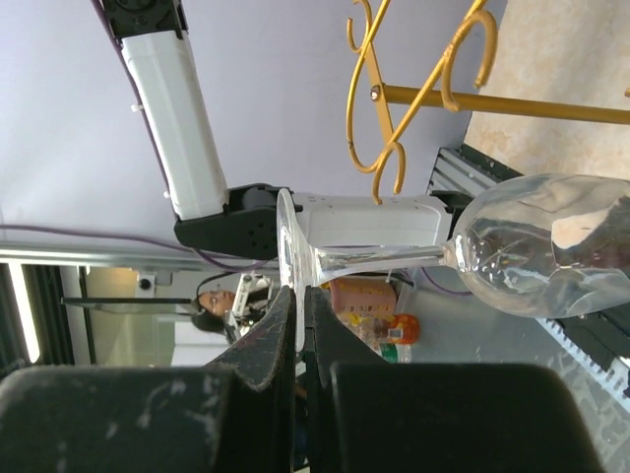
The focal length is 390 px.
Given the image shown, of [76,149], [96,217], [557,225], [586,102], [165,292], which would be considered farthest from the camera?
[165,292]

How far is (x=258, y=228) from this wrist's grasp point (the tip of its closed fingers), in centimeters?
29.0

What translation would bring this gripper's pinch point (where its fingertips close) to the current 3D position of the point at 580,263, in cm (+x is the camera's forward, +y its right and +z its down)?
(0.4, 11.0, -1.1)

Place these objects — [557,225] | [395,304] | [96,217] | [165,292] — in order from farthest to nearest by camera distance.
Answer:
[395,304] → [165,292] → [96,217] → [557,225]

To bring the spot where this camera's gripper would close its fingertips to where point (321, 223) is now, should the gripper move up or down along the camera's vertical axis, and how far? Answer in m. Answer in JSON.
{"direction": "up", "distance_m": 0.039}

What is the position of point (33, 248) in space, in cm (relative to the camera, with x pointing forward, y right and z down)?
(73.9, -54.4, 1.8)

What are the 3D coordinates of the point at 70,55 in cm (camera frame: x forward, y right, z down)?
(60.6, -38.9, -29.2)

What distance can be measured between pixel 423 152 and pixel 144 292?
2.109ft

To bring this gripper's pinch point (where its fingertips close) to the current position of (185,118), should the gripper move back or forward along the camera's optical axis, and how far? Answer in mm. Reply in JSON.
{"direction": "forward", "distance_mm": 232}

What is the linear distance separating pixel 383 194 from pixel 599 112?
55.5 cm

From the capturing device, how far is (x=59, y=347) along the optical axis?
3557 millimetres

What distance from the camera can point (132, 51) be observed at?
351 millimetres

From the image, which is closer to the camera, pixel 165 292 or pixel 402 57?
pixel 402 57

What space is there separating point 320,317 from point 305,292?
3.5cm

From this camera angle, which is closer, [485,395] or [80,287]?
[485,395]

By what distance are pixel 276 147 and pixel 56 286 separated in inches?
142.05

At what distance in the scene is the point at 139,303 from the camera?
0.658 m

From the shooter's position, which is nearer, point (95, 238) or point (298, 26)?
point (298, 26)

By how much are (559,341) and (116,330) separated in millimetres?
4214

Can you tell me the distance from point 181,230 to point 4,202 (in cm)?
51.7

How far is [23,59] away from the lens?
601mm

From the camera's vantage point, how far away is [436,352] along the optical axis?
0.753 metres

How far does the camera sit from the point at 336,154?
75.6 centimetres

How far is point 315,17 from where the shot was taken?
631 millimetres

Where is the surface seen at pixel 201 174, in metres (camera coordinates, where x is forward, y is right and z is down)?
(0.407, -0.120, -0.068)

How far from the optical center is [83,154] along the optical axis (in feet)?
2.236

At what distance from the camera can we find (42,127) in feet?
2.137
